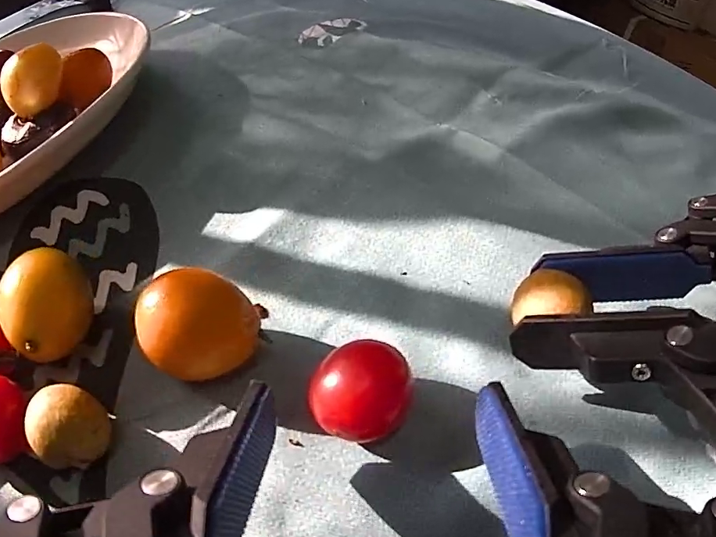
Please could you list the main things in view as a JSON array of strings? ["robot gripper fingers", "small red round item", "orange round items", "small tan round items", "pale dish holding round items", "tablecloth"]
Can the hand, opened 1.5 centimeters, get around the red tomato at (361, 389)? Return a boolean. false
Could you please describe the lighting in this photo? Bright sunlight with strong shadows
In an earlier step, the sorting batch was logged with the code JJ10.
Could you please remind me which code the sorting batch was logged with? The sorting batch was logged with the code JJ10.
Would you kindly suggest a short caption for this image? Robot grippers among small round produce
